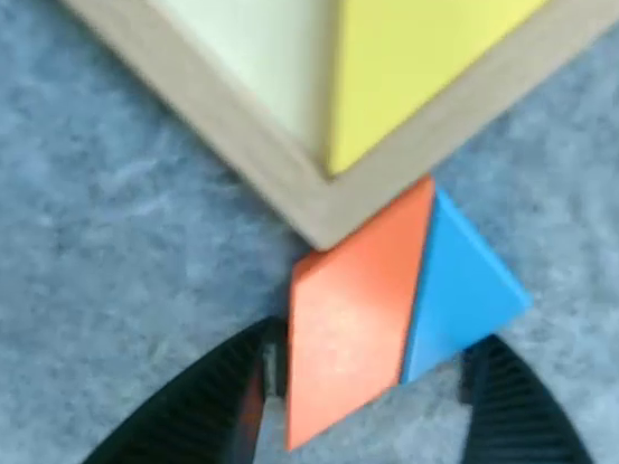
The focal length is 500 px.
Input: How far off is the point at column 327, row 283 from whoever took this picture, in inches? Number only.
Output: 3.8
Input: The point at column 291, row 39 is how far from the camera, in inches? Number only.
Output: 3.3
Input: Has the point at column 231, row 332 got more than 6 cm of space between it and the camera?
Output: yes
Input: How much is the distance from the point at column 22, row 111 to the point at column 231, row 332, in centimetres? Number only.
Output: 6.0
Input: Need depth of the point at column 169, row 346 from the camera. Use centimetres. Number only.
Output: 11.7
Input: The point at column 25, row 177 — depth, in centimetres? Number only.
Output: 10.1
